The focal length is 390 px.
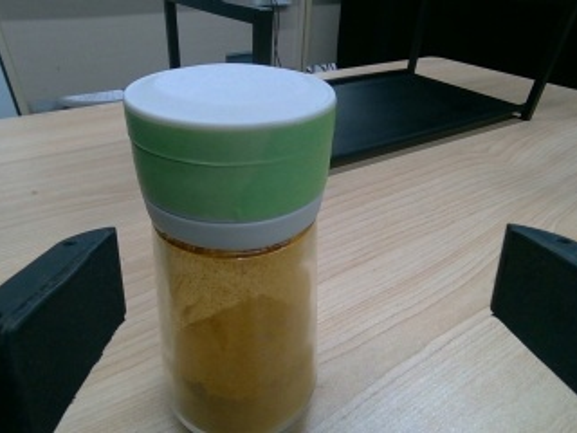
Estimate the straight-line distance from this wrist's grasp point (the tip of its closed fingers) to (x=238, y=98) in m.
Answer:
0.05

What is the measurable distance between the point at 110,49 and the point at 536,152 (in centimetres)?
150.1

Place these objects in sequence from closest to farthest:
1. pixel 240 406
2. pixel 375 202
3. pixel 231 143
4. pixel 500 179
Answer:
pixel 231 143, pixel 240 406, pixel 375 202, pixel 500 179

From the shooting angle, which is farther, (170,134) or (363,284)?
(363,284)

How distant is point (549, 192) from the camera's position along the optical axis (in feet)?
1.28

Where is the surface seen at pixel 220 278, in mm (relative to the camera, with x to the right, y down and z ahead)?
(-23, 21, 133)

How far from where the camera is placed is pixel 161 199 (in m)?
0.12

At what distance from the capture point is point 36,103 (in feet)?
4.59

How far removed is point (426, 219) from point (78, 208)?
30.6cm

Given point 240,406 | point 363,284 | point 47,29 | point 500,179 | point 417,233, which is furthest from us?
point 47,29

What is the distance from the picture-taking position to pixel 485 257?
0.30m

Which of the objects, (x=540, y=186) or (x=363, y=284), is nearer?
(x=363, y=284)

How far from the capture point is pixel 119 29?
144.4 cm

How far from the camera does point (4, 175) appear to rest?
1.280 feet

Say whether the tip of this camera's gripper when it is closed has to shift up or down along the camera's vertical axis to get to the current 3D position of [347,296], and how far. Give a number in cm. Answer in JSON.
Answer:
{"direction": "down", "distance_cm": 4.5}

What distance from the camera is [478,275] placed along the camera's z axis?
0.919ft

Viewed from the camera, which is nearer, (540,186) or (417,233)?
(417,233)

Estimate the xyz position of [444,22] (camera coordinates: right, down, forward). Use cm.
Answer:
(45.3, -56.6, 116.7)

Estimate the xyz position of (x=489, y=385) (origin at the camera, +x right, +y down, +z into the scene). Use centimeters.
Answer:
(10.4, 8.7, 20.8)

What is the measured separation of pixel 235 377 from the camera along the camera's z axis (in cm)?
15.6

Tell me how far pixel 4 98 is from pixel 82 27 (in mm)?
374

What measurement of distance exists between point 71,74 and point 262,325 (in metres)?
1.62

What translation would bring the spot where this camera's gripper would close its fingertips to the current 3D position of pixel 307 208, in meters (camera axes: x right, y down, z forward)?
(0.003, -0.010, 0.017)

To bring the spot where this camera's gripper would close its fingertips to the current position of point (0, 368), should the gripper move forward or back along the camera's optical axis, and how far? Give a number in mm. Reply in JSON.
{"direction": "back", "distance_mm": 58}

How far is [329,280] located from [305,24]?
1800mm

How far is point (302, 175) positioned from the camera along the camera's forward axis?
122 millimetres

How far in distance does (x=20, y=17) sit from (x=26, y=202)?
51.28 inches
